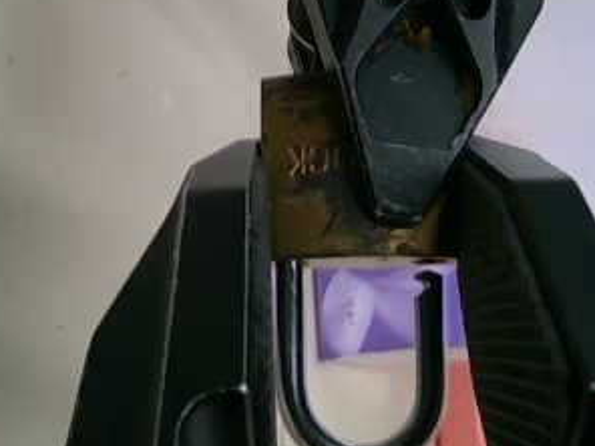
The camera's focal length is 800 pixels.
How much more remote from the camera is the point at [326, 69] than the point at [155, 368], in millimetres? Tell me briefly.
Looks like 29 mm.
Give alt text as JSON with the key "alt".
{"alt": "A black gripper holding a worn padlock with its U-shaped shackle pointing down"}
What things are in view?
A worn brass padlock with a dark shackle, black gripper parts, and a purple and red item on a pale surface.
Out of the padlock at [322, 193] and the point at [244, 402], which one is the farther away? Tell me briefly.
The padlock at [322, 193] is further away.
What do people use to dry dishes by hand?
A dish towel.
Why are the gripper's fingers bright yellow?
They aren't; they're black.
